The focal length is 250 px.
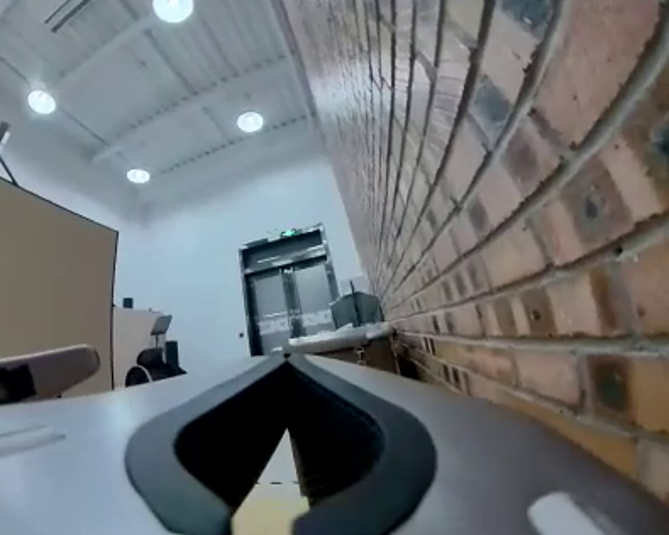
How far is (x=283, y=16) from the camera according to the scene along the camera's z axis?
2553 millimetres

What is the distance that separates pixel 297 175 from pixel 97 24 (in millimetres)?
4464

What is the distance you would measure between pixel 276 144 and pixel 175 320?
14.464 ft

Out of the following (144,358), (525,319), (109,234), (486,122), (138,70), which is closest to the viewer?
(486,122)

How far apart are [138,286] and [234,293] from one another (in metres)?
2.34

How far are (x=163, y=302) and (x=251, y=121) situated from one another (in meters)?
4.14

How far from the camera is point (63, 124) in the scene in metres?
2.74

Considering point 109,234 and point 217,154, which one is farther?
point 217,154

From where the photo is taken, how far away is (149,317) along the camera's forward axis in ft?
10.72

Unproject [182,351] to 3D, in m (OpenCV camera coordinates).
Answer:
(-2.967, 1.767, 4.512)

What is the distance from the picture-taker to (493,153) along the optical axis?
218 mm

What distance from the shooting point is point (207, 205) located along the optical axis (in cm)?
501.4

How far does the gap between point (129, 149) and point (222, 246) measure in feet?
10.17

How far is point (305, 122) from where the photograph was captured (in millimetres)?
5232

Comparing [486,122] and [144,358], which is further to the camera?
[144,358]

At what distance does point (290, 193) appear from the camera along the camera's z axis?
16.128 feet

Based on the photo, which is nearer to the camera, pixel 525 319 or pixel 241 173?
pixel 525 319

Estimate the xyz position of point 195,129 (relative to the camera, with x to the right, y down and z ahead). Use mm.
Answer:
(-2863, -2864, 4348)

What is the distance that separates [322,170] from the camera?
4.96m

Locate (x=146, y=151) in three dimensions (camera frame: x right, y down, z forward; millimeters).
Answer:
(-4130, -2507, 4347)

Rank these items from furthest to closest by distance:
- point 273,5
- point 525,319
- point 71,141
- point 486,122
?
point 71,141 → point 273,5 → point 525,319 → point 486,122

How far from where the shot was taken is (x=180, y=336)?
457.1 centimetres

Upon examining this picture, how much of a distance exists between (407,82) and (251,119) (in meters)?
4.65
